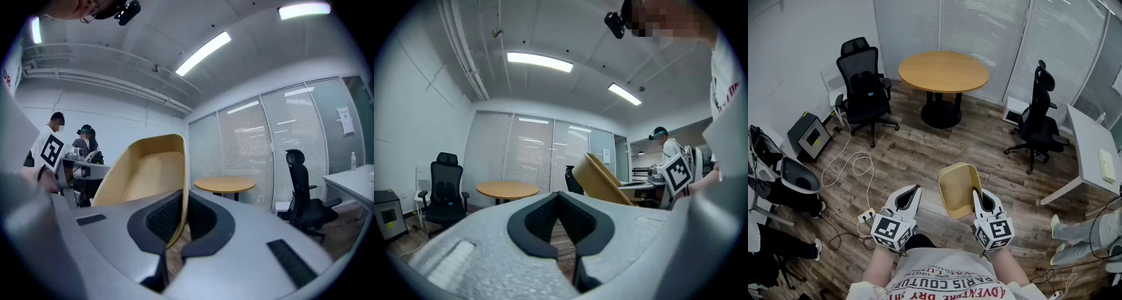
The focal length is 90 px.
Depth to point column 267, row 150, please. approx. 1.33 meters
Depth to point column 192, row 174, please. approx. 2.66 meters
Depth to point column 222, row 82, please. approx. 2.05 meters
Depth to point column 139, row 96, please. approx. 1.92 meters
Depth to point column 196, row 108, please. approx. 2.73 meters
Depth to point column 172, row 103, please. approx. 2.45 meters
Depth of point column 148, row 85 from the viewer? approx. 2.20 meters
